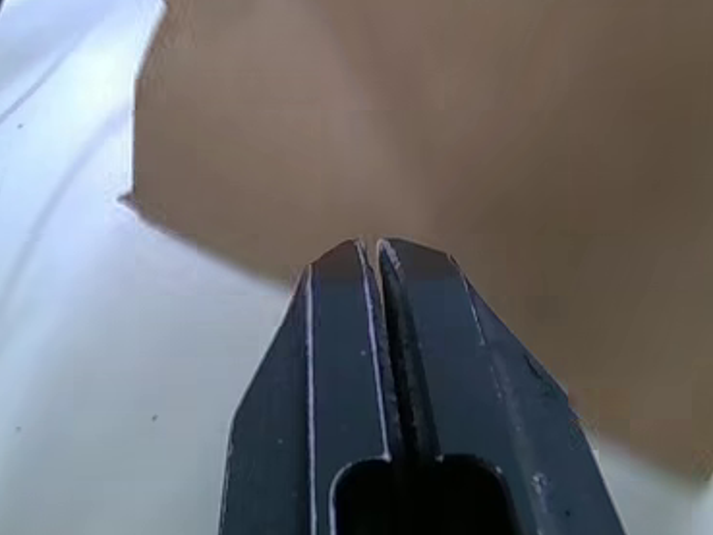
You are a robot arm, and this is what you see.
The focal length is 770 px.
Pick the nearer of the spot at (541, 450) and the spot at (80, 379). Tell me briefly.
The nearer one is the spot at (541, 450).
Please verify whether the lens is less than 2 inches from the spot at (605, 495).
no
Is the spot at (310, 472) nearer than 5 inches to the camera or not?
yes
